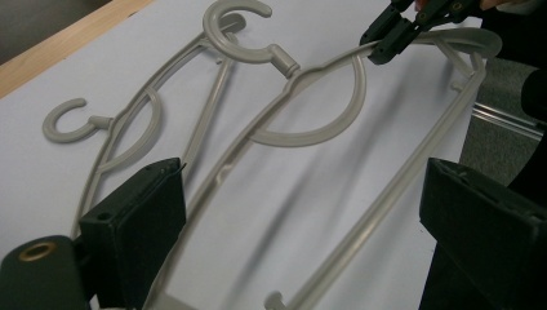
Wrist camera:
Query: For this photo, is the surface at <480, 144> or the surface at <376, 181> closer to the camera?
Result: surface at <376, 181>
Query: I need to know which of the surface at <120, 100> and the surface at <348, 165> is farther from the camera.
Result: surface at <120, 100>
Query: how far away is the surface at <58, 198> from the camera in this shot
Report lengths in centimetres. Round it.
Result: 27
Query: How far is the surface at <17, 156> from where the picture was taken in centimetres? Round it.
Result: 29
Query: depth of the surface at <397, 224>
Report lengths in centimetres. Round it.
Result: 26
